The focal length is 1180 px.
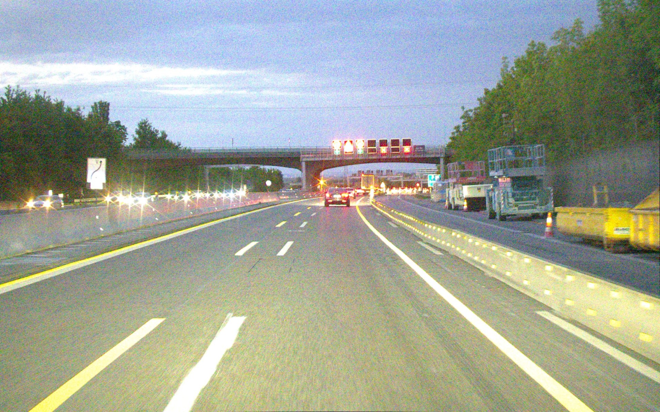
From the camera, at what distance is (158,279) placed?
1844 cm

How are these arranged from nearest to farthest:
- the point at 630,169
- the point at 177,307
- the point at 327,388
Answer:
the point at 327,388 < the point at 177,307 < the point at 630,169

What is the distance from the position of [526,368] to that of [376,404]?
2029 millimetres

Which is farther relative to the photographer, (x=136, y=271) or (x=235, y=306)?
(x=136, y=271)

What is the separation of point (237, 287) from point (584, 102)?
47.7 meters

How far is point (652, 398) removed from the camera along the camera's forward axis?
8406 millimetres

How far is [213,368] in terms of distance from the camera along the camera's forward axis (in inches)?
379

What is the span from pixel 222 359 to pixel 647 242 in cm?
1580

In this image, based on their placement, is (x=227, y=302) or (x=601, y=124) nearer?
(x=227, y=302)

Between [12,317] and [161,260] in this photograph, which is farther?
[161,260]

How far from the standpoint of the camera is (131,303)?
1478cm

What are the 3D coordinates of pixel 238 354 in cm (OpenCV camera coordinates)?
(-79, 135, 1044)

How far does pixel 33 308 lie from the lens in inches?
557

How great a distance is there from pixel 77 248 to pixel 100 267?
537cm

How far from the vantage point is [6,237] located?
22762 mm

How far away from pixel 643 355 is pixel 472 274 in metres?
9.15

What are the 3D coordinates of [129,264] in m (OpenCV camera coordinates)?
(-3.65, 1.14, 21.66)

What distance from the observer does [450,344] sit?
36.7 ft

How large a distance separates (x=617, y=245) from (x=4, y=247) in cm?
1294

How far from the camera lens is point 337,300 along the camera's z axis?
50.3 ft

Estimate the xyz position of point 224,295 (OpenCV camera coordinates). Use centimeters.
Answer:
(-139, 126, 1595)

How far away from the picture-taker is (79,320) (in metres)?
12.9

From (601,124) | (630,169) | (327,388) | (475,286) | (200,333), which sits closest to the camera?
(327,388)
